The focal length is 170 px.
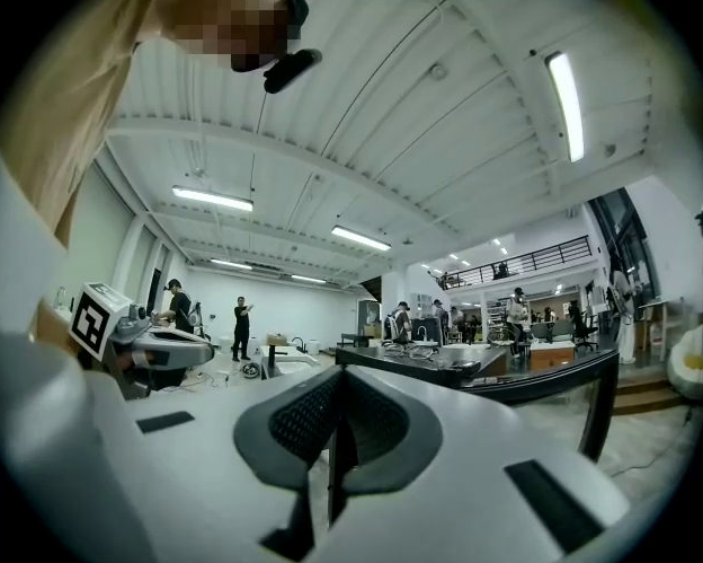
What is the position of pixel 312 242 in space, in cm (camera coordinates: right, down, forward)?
(-89.7, -91.6, 383.3)

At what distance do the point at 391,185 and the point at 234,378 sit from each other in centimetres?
433.8

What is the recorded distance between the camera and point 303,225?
10.812ft

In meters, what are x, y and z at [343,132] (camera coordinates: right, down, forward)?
(-0.076, -1.574, 1.466)

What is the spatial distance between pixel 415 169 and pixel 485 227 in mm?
1989

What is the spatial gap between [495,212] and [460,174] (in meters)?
1.285

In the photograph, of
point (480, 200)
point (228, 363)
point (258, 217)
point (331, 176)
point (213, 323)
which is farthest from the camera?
point (213, 323)

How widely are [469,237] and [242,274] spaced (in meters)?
6.675

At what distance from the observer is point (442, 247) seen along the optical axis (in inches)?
139.34

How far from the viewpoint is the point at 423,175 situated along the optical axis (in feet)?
6.460

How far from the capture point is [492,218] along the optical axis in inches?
101.82

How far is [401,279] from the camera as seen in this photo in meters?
4.446

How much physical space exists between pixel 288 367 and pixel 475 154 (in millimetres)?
3075

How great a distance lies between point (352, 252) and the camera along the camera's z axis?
430.9 centimetres

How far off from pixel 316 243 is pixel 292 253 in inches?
50.69

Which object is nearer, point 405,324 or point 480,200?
point 480,200

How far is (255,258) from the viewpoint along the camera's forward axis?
486.4cm

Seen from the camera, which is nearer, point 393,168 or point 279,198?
point 393,168

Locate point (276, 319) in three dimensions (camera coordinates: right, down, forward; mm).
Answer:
(-2635, 1357, 5630)

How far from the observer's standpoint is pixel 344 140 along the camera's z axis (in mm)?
1560

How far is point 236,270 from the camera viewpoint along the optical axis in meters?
5.383

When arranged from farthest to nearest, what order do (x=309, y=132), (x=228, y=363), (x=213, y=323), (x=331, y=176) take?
(x=213, y=323)
(x=228, y=363)
(x=331, y=176)
(x=309, y=132)

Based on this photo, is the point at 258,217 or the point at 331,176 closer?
the point at 331,176
